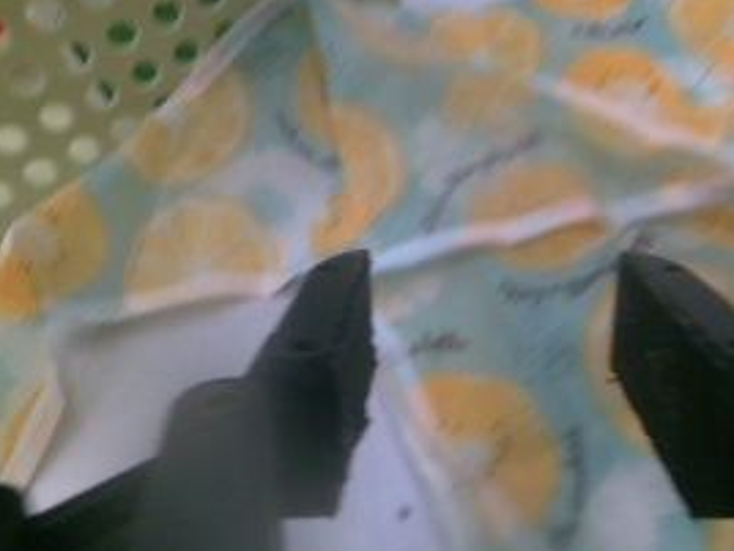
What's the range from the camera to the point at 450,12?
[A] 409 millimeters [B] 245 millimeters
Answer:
[B]
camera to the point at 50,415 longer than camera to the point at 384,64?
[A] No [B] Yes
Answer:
[A]
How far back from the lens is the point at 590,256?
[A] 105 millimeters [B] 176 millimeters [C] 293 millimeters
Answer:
[B]
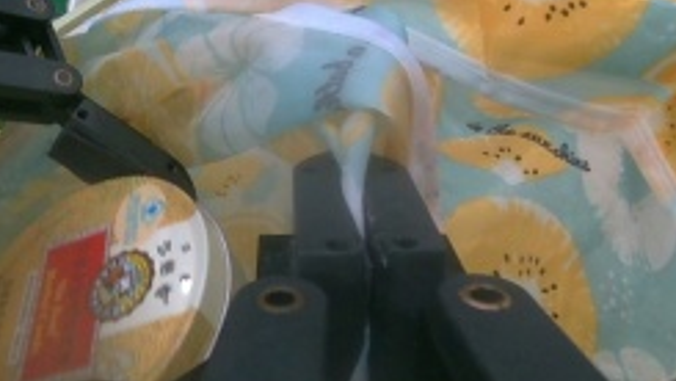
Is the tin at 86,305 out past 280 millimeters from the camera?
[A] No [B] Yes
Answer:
[A]
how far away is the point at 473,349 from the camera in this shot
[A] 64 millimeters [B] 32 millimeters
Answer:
[A]
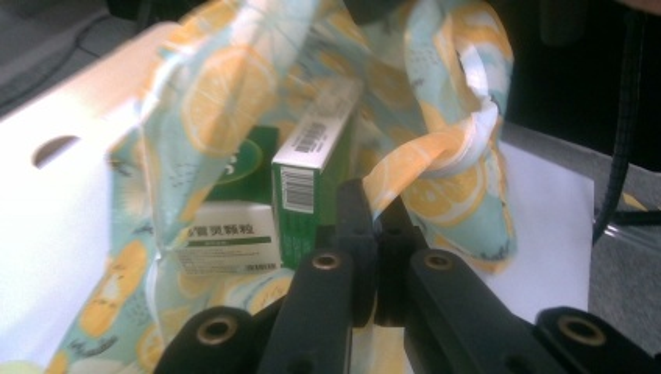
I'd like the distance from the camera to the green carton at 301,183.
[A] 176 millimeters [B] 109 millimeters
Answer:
[A]
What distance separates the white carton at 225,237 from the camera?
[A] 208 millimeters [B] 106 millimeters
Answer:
[A]
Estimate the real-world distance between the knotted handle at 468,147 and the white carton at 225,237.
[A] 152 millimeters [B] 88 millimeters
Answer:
[A]
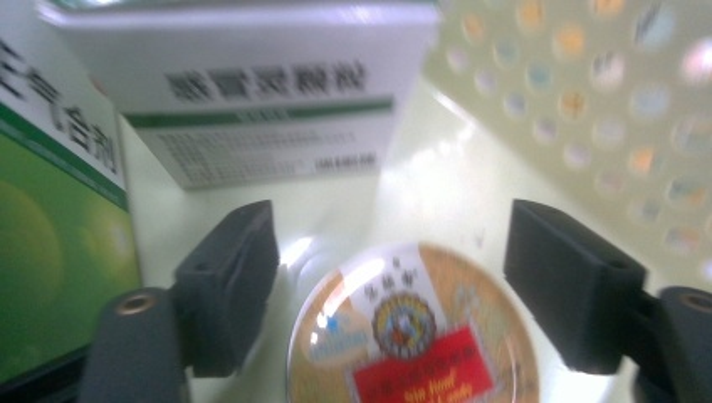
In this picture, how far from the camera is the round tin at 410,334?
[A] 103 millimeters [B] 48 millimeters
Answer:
[A]
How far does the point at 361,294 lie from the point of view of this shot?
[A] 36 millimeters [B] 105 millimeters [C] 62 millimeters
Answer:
[B]
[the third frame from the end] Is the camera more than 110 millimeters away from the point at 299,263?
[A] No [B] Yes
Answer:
[A]
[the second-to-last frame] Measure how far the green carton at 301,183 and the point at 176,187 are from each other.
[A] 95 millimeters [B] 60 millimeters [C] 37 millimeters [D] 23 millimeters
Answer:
[B]
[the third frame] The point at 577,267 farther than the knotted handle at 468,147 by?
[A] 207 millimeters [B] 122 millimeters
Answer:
[A]
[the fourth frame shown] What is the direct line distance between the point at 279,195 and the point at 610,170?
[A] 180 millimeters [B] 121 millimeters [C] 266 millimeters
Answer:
[B]
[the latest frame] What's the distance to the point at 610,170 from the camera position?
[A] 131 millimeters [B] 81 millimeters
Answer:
[A]
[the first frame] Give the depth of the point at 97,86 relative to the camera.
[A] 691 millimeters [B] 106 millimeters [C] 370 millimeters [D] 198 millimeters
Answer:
[D]
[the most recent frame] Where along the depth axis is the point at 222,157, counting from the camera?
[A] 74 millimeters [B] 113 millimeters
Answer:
[B]
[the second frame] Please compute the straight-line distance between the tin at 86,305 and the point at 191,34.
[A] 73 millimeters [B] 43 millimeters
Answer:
[A]
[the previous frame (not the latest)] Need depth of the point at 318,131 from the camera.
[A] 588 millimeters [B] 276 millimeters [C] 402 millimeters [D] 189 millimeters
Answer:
[D]
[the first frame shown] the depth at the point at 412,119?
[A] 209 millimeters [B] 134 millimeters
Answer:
[A]
